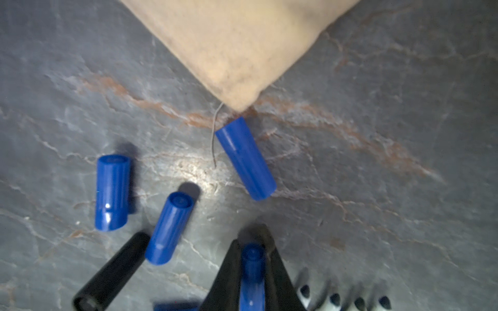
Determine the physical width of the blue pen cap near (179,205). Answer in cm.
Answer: 1.2 cm.
